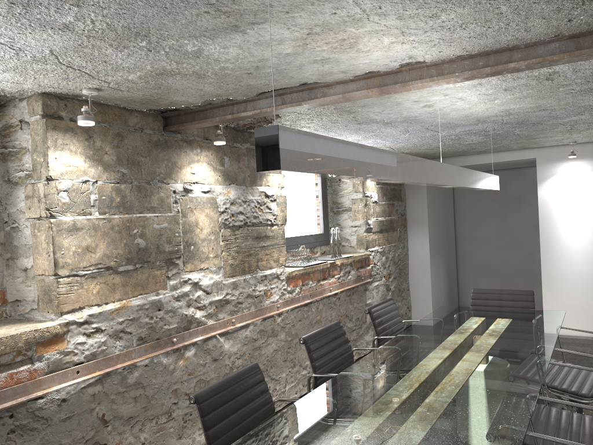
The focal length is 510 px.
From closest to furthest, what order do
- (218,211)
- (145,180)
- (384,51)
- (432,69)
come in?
(384,51) < (432,69) < (145,180) < (218,211)

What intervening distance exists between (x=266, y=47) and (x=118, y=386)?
6.16ft

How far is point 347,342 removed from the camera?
3.21m

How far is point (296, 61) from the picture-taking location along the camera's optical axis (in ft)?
6.97

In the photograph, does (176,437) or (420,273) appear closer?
(176,437)

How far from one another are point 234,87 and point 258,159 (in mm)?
1296

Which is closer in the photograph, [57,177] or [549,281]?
[57,177]

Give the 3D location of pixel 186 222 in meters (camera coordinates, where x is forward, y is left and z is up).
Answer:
(3.17, 0.68, 0.00)

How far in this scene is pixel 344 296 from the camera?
4993 mm

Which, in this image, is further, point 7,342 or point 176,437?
point 176,437

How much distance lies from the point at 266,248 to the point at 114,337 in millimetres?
1487

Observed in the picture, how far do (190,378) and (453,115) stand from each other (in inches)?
96.6

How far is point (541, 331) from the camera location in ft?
10.5

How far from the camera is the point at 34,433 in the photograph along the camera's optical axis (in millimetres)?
2283

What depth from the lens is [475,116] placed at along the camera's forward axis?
11.9 feet

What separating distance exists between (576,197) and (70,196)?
17.4ft

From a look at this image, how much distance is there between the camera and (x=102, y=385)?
260 centimetres

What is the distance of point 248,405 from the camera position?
2234 mm

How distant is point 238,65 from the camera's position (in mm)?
2139

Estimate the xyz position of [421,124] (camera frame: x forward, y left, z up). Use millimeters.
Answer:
(3889, -945, 739)

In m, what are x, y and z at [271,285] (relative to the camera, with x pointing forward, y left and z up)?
(3.94, 0.19, -0.48)

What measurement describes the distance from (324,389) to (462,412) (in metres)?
0.63

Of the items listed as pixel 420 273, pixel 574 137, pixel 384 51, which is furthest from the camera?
pixel 420 273
